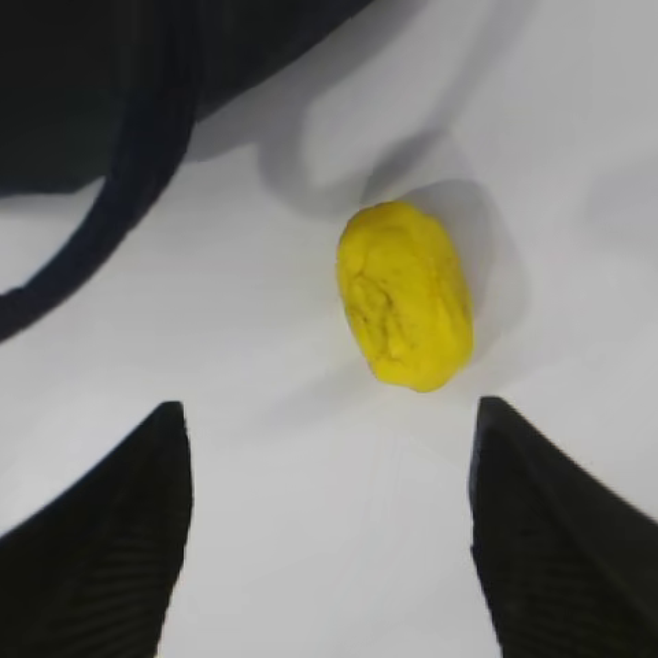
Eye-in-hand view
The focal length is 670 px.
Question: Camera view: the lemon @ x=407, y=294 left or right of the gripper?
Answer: Right.

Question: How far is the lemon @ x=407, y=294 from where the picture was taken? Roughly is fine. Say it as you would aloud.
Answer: Twenty-three centimetres.

